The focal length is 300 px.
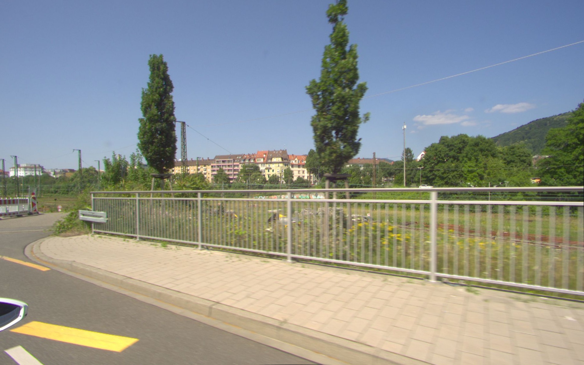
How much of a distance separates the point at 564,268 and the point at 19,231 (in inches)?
1526

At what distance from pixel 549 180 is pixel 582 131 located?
10.8 m

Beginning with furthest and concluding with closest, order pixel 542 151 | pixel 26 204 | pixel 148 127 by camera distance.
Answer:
pixel 542 151 > pixel 26 204 > pixel 148 127

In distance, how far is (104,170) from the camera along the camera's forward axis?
27792 mm

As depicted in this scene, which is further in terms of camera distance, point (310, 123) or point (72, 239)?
point (72, 239)

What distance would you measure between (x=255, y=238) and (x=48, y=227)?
9.37m

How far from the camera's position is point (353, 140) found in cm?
710

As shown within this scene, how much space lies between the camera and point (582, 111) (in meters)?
62.5

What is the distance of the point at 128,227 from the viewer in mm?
8515

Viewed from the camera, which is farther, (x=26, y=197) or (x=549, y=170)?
(x=549, y=170)

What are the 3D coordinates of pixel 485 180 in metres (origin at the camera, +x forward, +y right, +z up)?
(74.31, 48.19, 1.84)

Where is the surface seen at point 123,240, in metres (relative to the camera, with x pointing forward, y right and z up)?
(8.20, -4.64, -1.38)

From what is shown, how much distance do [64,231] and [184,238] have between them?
5030 millimetres

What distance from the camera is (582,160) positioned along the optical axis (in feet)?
213

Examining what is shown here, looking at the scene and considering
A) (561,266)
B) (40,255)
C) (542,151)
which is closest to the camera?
(40,255)

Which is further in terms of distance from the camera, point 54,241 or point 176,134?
point 176,134

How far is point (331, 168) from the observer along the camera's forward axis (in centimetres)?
730

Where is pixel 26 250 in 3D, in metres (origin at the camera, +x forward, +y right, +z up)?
(7.30, -6.51, -1.46)

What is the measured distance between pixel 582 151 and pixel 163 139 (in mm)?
81567

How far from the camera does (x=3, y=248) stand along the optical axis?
756 cm

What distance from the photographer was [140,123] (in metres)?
10.5

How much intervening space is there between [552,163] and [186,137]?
2989 inches

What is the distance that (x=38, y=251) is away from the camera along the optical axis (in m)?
7.08
